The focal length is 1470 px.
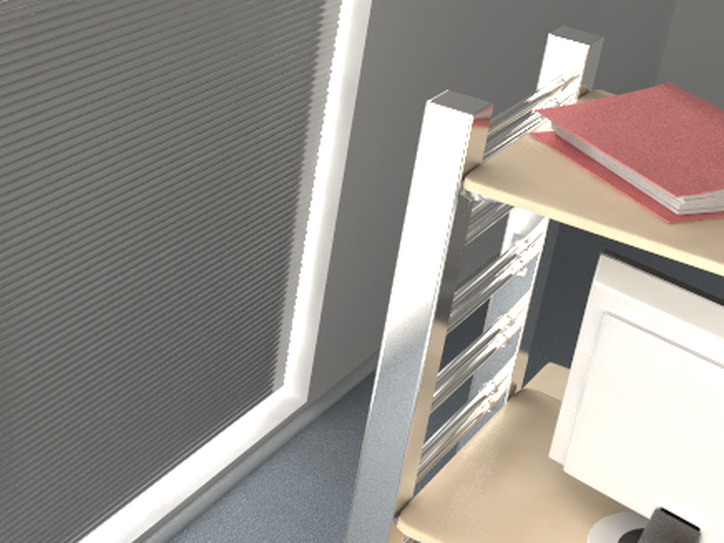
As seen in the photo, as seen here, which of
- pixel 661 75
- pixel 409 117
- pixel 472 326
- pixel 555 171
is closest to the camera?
pixel 555 171

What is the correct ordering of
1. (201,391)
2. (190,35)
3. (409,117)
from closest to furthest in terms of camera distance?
(190,35), (201,391), (409,117)

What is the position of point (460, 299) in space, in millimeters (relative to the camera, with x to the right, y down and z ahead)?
(155, 45, 2358)

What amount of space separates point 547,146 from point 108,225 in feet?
3.80

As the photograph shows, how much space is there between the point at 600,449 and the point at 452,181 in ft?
1.81

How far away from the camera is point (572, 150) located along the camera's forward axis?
2.22 meters

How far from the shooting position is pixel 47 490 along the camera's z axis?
3.20m

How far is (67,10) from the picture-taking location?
8.79 feet

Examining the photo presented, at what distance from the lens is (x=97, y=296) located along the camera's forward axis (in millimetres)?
3111

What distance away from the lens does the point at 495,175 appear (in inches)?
82.5

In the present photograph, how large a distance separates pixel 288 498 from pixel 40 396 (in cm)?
100

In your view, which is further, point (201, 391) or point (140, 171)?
point (201, 391)

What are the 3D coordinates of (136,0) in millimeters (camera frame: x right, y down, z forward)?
(-443, -534, 2874)

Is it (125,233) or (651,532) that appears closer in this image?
(651,532)

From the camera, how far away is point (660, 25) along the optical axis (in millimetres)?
6396

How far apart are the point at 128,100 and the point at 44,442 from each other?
0.76 meters

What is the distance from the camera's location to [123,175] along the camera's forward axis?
3047mm

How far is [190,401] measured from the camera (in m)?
3.69

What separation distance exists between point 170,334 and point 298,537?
2.12 feet

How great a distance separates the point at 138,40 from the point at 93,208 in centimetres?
35

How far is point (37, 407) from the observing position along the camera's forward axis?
3045 millimetres

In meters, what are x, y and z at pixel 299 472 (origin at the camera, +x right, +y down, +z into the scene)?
(-0.17, 0.54, 3.98)
